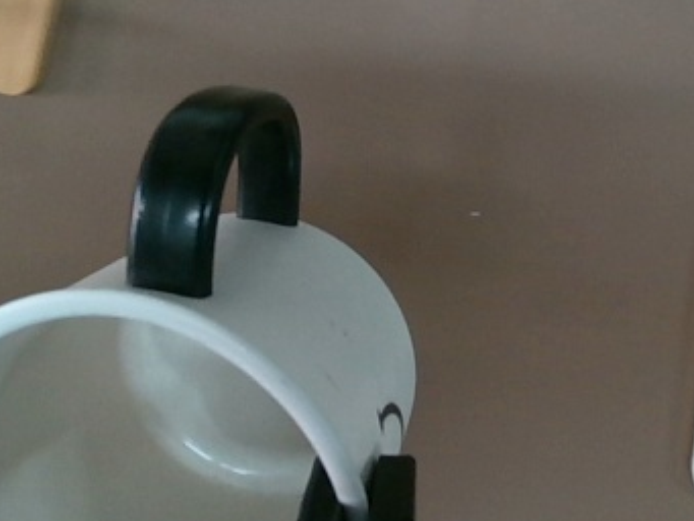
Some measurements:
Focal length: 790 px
Question: Nearer to camera: the cup at [64, 458], or pixel [344, 393]? Tell me briefly.
Answer: Pixel [344, 393], by the look of it.

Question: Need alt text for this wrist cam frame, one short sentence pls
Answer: A gripper holds the rim of a white mug with a black handle above a brown surface.

Question: Who is nearer to the camera, pixel [654, 255] or pixel [45, 298]? Tell me briefly.
Answer: Pixel [45, 298].

Question: From the camera's point of view, is pixel [241, 182] more than 10 centimeters away?
Answer: yes

Question: the depth at pixel [342, 226]? Tell me briefly.
Answer: Pixel [342, 226] sits about 47.5 centimeters away.

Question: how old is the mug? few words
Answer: Can't tell from a photo.

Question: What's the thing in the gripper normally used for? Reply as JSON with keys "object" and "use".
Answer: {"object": "mug", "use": "holding drinks such as coffee or tea"}

